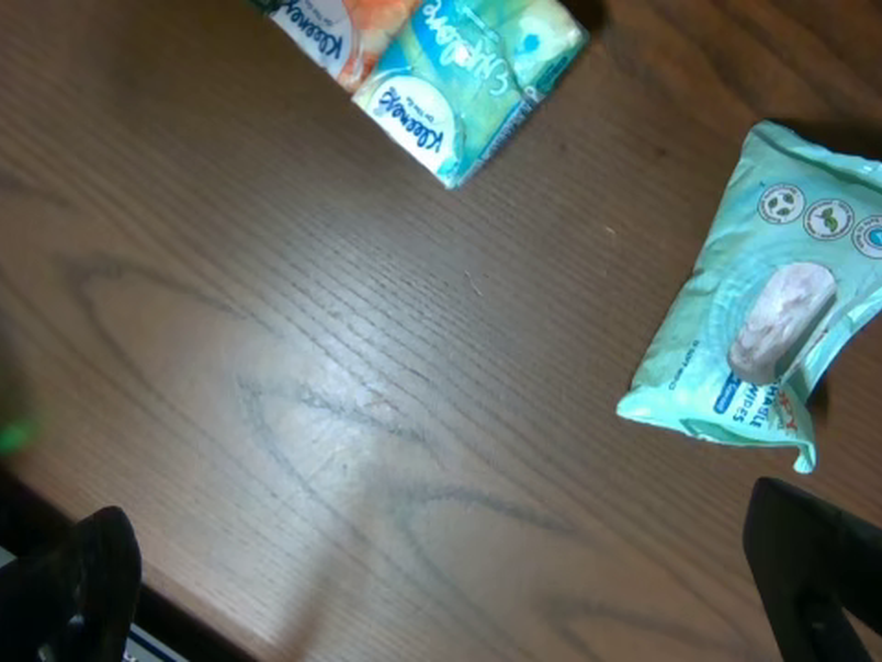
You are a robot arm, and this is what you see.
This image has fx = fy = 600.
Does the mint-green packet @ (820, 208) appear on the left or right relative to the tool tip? Right.
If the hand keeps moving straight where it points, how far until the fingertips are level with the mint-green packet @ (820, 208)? Approximately 5.1 in.
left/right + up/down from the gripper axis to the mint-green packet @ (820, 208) Right: 5.3 in and up: 1.0 in.
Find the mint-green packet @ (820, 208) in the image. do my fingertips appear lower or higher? Lower.
